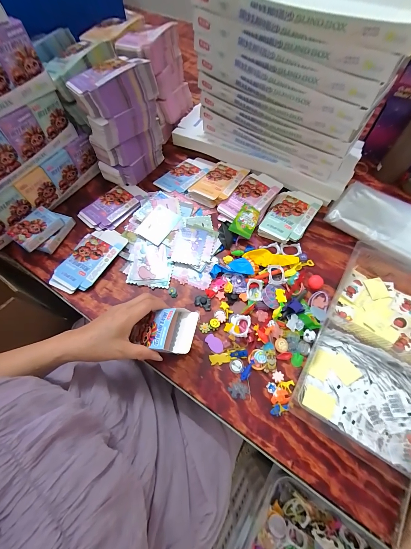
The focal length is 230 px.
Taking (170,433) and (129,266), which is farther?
(129,266)

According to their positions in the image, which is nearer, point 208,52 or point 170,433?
point 170,433

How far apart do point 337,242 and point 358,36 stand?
32.4cm

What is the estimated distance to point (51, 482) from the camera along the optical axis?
7.41 inches

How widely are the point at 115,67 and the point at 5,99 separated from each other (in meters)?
0.201

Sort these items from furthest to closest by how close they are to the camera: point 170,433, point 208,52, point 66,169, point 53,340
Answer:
1. point 66,169
2. point 208,52
3. point 170,433
4. point 53,340

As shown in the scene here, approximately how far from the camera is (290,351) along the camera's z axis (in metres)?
0.398

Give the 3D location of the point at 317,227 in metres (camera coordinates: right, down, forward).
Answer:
(0.252, -0.105, 0.514)

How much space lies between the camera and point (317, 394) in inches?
13.34

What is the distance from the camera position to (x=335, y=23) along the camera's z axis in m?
0.307

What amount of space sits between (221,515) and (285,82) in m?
0.737

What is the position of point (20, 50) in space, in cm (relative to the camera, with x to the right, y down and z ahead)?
(-30.0, -36.4, 37.3)

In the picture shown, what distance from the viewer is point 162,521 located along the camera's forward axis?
0.313m

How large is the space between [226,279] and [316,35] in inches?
15.48

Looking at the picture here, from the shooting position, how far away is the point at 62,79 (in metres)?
0.443

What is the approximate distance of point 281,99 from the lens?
1.380ft

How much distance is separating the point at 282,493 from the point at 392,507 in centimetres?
31.8

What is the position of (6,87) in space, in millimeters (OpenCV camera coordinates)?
(-329, -309, 380)

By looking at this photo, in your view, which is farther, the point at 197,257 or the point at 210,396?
the point at 197,257

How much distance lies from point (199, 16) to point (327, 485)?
0.774m

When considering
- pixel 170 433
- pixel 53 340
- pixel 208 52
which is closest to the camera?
pixel 53 340

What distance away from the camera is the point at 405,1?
0.360m

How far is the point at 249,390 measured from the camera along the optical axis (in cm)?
37.7
